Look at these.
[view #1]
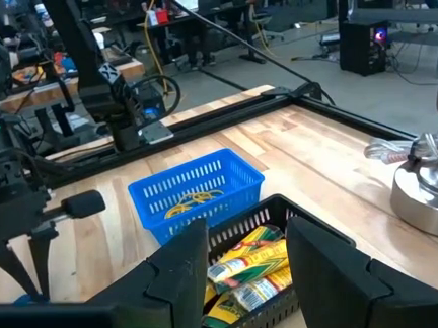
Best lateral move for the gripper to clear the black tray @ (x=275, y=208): left.
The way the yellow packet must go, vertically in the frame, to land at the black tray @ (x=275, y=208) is up.
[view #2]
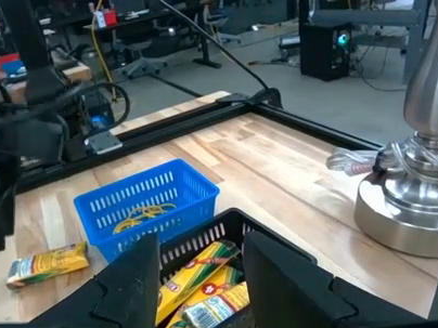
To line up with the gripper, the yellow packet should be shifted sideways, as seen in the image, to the right.
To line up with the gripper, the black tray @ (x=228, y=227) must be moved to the left in this image.
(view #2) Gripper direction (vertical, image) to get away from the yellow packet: up.
